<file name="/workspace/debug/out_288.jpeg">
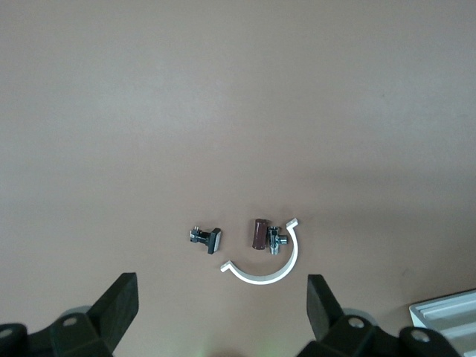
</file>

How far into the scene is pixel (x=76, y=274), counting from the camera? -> Roughly 26.7 inches
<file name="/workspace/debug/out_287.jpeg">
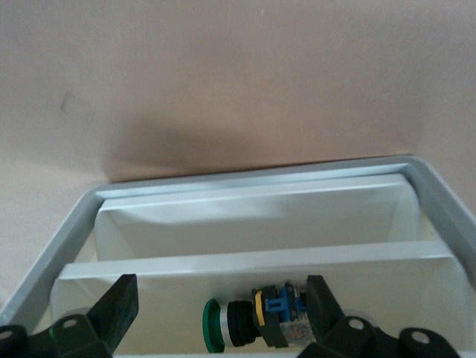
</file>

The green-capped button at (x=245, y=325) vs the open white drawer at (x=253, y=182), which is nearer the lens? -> The green-capped button
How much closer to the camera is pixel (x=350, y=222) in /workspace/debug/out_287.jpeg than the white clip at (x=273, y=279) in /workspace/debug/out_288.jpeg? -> 15.3 inches
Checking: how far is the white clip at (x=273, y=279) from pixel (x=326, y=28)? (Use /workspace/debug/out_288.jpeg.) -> Roughly 20.9 inches
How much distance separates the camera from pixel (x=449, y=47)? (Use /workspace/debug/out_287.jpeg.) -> Roughly 6.9 inches
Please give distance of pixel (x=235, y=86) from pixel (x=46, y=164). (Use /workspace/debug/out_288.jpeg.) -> Roughly 17.8 inches
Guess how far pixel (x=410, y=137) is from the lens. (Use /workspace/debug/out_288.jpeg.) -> Roughly 22.9 inches
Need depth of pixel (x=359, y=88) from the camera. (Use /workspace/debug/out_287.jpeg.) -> Roughly 7.7 inches
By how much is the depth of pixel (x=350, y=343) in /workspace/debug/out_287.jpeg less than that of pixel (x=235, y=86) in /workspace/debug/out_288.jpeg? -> 19.4 inches
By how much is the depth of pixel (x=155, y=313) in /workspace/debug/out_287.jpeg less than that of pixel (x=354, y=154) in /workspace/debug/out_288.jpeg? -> 14.3 inches
